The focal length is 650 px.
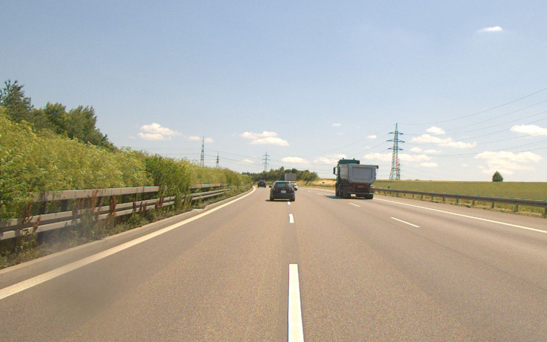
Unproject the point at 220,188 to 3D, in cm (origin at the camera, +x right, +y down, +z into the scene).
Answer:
(-376, 120, 4679)

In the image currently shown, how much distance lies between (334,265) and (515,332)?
5.45 m

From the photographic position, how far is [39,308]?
8.01 meters

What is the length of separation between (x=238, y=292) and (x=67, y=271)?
3714mm

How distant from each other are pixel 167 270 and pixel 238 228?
9.81m

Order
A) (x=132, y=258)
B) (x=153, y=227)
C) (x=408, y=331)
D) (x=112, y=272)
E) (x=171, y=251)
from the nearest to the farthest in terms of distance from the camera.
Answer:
(x=408, y=331)
(x=112, y=272)
(x=132, y=258)
(x=171, y=251)
(x=153, y=227)

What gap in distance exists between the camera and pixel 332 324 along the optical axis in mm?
7110

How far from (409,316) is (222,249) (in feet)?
26.3

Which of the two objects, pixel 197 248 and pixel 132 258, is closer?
pixel 132 258

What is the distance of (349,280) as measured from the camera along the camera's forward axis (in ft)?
33.7

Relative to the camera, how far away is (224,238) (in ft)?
57.8

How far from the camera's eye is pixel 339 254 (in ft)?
46.0

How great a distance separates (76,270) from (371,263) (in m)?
5.37

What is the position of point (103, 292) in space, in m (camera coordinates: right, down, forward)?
(-2.38, 1.62, 9.22)

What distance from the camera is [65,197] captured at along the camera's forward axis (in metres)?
13.8

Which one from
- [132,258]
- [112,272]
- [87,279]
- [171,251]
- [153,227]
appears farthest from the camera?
[153,227]

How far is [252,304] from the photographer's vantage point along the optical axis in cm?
823

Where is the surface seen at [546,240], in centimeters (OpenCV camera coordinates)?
(773, 187, 1784)

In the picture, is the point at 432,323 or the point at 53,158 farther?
the point at 53,158

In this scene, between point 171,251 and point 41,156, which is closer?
point 41,156

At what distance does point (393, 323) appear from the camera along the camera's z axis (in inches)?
281

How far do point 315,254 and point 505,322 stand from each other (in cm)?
719

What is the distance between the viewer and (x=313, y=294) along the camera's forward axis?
352 inches
